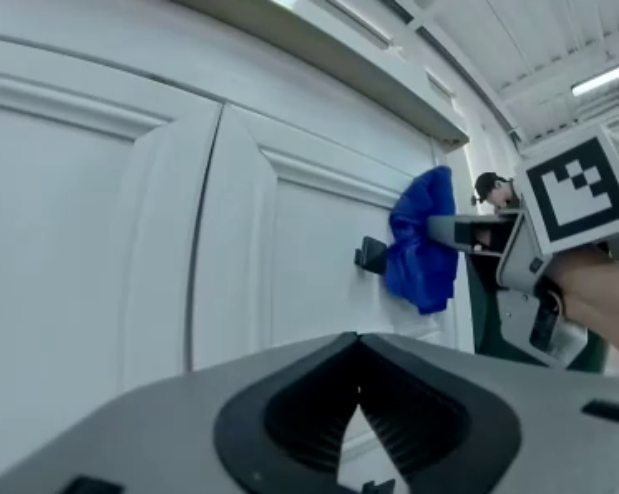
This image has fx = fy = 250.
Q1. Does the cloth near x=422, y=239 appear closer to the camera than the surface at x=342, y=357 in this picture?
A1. No

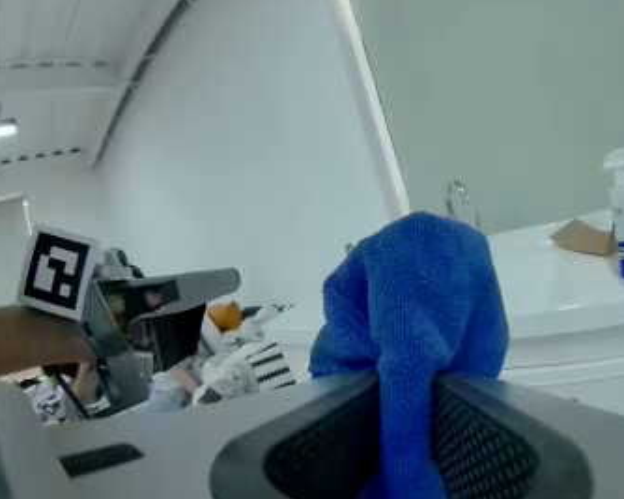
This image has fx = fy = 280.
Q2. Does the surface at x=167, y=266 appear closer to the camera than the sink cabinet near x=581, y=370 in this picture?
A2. No

